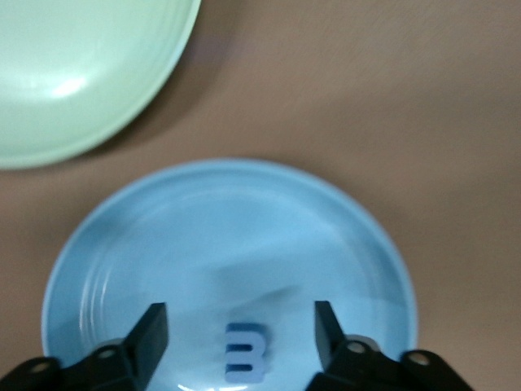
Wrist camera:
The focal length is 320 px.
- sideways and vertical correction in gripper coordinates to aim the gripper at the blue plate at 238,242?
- 2 millimetres left / 34 millimetres up.
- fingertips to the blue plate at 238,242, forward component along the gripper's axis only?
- 11 millimetres forward.
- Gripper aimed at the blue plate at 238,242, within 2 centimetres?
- no
